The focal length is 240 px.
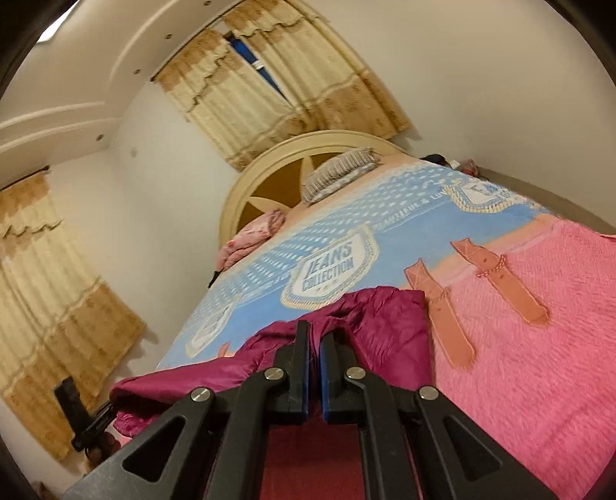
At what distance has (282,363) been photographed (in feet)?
0.286

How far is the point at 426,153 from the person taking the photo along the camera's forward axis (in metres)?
1.617

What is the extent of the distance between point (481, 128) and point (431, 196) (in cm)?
122.9

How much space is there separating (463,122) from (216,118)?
2.066m

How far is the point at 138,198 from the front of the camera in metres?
2.113

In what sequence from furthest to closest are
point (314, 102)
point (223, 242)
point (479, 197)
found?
1. point (223, 242)
2. point (314, 102)
3. point (479, 197)

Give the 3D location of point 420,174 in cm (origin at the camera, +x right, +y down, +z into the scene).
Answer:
(46.6, -38.2, 86.1)

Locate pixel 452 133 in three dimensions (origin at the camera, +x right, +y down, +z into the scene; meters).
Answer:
(1.187, -1.103, 1.472)

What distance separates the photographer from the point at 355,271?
60.4 centimetres

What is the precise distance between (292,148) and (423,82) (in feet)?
4.118

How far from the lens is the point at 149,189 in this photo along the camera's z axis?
6.736ft

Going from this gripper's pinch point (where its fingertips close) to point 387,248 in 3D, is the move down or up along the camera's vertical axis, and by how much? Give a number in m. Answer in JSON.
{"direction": "up", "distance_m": 0.081}

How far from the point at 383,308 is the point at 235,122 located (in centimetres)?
199.8

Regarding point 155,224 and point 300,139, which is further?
point 155,224

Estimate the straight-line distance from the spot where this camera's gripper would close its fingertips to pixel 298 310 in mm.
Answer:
501

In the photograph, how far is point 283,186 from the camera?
1874 millimetres

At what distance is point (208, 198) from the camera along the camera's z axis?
80.69 inches

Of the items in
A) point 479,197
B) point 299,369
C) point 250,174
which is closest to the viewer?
point 299,369

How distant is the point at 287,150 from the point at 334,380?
6.302 feet

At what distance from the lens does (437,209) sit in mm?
577

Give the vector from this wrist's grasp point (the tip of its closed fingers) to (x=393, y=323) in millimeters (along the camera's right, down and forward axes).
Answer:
(125, 50, 205)

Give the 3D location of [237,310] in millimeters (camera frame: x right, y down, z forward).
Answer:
(-279, 173, 876)

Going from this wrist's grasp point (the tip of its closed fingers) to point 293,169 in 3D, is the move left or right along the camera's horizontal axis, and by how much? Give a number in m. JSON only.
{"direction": "left", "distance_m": 0.127}

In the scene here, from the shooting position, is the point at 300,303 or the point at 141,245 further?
the point at 141,245

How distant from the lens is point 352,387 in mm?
73

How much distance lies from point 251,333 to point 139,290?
1771 mm
